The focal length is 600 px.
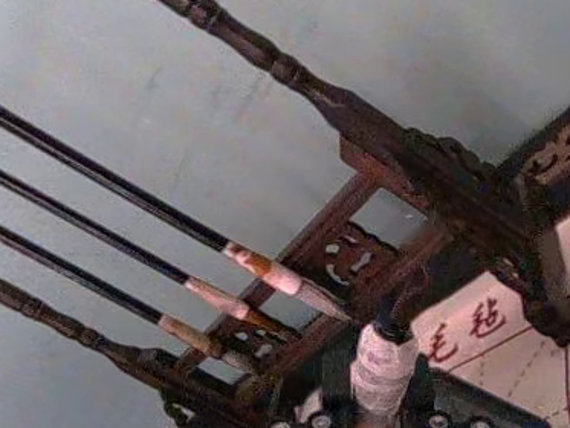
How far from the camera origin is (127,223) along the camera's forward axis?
0.514 metres

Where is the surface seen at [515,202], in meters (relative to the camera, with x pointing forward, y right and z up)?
(0.293, 0.116, 0.006)

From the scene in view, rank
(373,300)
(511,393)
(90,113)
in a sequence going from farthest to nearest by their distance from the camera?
1. (90,113)
2. (373,300)
3. (511,393)

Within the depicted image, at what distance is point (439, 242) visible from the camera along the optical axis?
0.945 feet

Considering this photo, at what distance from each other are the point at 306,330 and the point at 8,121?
0.635 ft

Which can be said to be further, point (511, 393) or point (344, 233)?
point (344, 233)

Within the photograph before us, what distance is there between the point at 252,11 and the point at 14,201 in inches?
11.40

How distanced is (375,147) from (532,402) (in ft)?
0.419

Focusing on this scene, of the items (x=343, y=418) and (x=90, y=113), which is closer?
(x=343, y=418)

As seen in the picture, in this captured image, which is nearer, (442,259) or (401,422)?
(401,422)

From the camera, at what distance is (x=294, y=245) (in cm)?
31.8

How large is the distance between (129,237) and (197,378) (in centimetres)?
15.8

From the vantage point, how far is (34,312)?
1.301 ft

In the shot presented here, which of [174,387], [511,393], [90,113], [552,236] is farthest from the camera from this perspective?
[90,113]

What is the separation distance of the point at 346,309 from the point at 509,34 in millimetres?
181

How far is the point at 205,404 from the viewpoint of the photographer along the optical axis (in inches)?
16.42

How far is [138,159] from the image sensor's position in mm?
461

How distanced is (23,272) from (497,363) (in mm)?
468

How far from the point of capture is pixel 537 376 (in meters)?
0.255

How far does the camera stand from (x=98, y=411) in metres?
0.776

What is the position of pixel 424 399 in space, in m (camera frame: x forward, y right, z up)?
(0.154, 0.036, -0.047)

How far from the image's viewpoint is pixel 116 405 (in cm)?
75.5

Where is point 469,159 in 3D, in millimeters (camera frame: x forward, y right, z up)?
(293, 93, 27)
